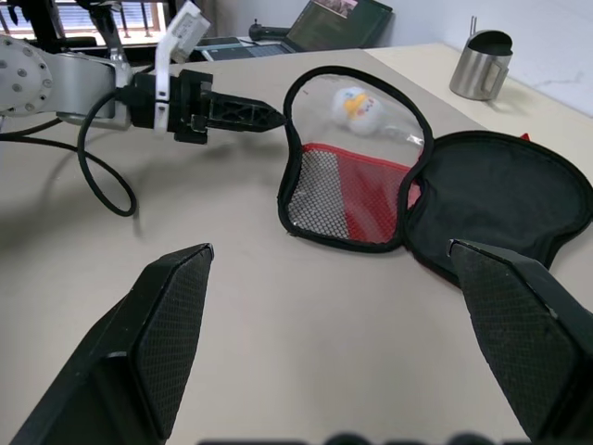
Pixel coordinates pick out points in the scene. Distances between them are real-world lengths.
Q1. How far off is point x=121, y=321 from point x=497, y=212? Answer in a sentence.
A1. Measured in 3D, the distance from point x=497, y=212 to point x=121, y=321 is 0.372 metres.

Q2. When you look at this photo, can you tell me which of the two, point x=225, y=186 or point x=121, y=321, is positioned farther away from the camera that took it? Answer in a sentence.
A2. Ranking point x=225, y=186 and point x=121, y=321 by depth, the farther comes out as point x=225, y=186.

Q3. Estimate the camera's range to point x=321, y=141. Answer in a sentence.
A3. The estimated depth of point x=321, y=141 from the camera is 0.434 metres.

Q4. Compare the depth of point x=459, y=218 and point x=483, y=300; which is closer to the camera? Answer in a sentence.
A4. Of point x=459, y=218 and point x=483, y=300, the one in front from the camera's view is point x=483, y=300.

